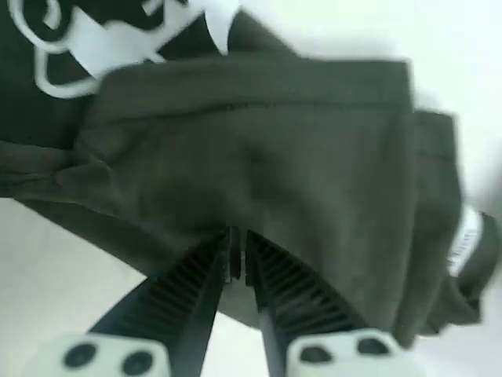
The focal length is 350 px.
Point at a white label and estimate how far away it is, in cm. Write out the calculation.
Location: (469, 232)
Endpoints: (455, 276), (475, 210)
Apparent span = √((475 − 455)² + (276 − 210)²) = 69 px
Real span ≈ 3.1 cm
Distance from the camera = focal length × real span / apparent span = 350 × 3.1 / 69 = 15.7 cm
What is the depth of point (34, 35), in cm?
12.9
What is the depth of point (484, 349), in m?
0.171
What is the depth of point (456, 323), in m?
0.164
